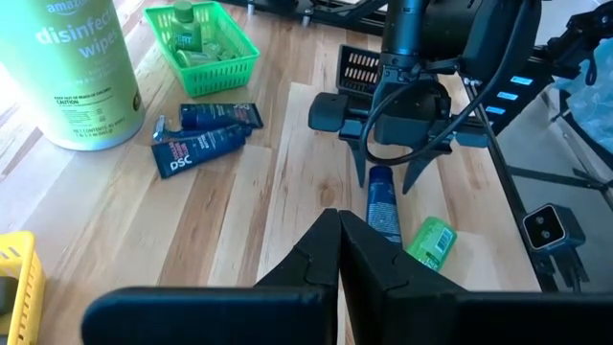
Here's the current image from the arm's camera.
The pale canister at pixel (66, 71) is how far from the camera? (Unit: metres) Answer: 0.268 m.
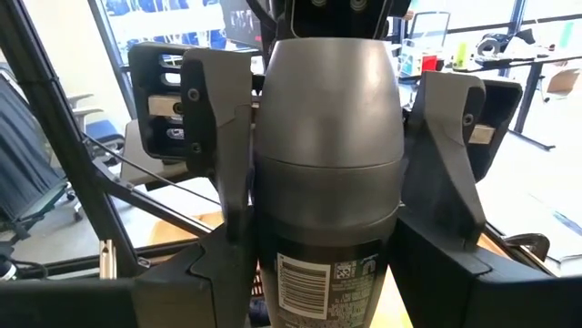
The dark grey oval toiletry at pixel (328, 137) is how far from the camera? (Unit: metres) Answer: 0.070 m.
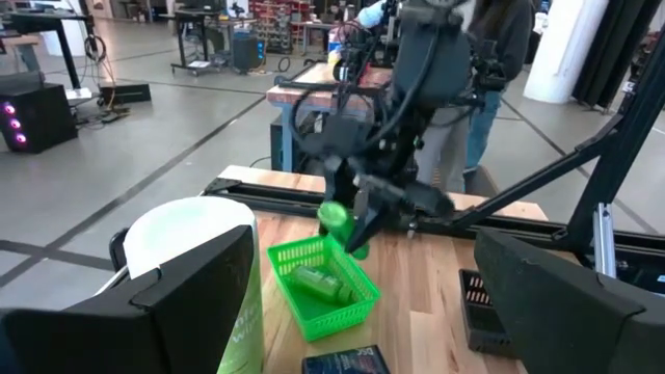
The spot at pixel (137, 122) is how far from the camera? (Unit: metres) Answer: 3.825 m.
